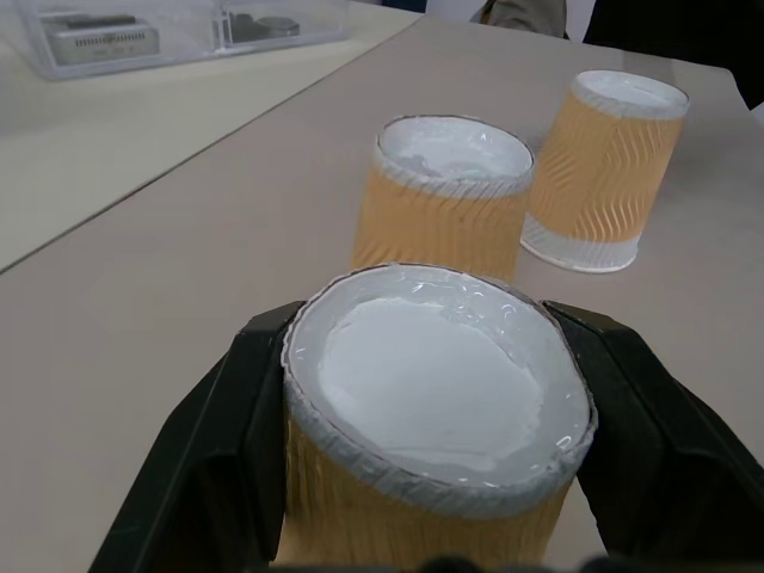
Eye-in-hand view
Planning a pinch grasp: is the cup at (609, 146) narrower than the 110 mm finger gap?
Yes.
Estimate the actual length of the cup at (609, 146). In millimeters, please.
102 mm.
